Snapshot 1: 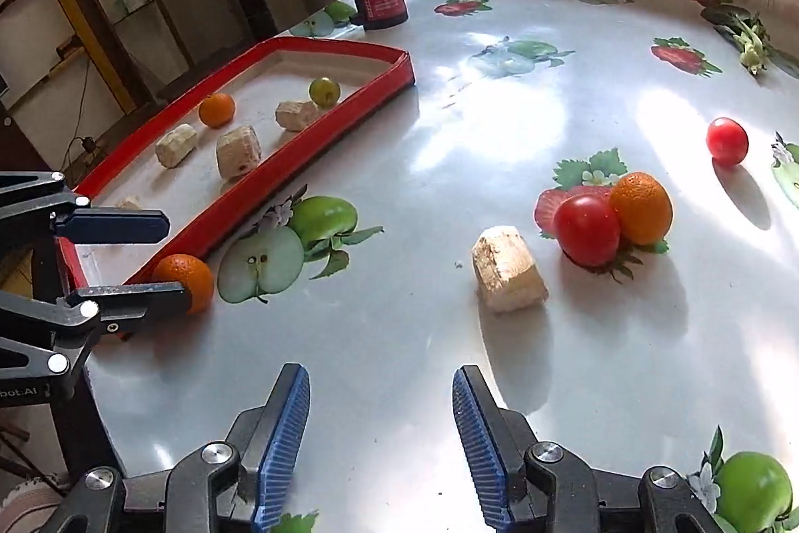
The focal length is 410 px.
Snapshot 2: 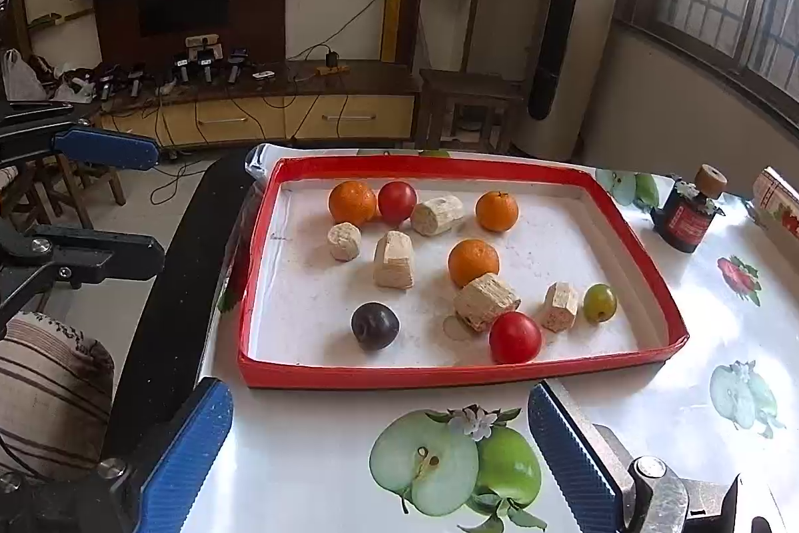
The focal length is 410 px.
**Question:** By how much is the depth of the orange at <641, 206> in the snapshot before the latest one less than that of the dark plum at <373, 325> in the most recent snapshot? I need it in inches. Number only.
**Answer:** 2.8

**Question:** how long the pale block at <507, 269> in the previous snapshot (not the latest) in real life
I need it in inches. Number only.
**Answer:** 1.4

